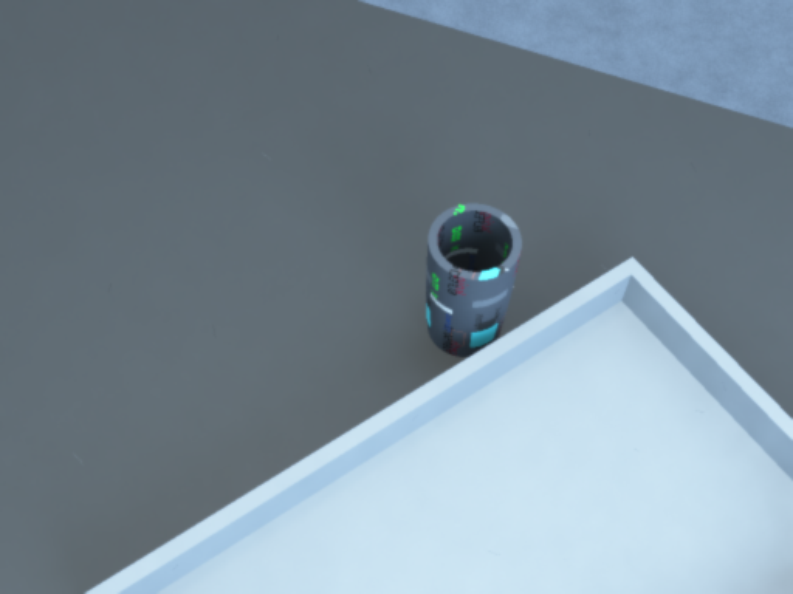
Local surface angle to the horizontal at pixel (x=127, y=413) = 0°
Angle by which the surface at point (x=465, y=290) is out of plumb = 0°
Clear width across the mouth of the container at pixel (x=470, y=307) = 1.1 in
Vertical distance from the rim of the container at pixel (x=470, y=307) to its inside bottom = 2.2 in
